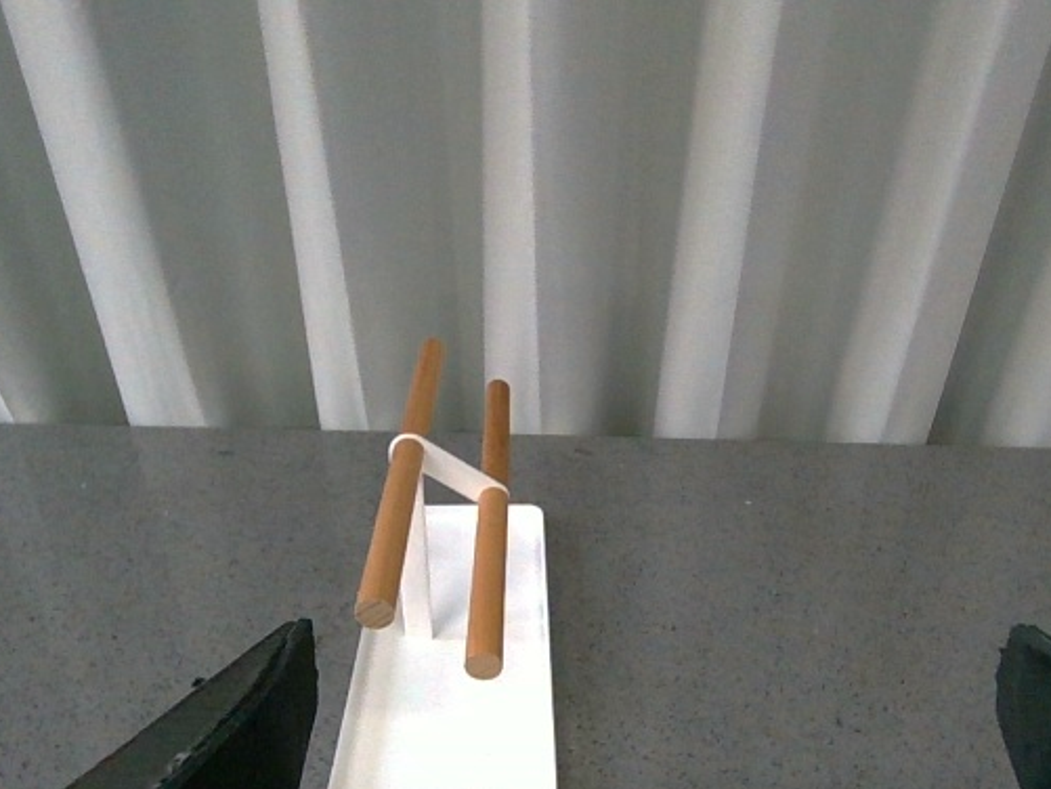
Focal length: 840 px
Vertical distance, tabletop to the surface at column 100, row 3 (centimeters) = 31.1
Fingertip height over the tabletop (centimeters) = 27.1
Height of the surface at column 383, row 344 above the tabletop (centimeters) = 7.7
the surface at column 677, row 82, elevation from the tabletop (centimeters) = 27.6
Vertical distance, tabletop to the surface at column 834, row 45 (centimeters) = 30.3
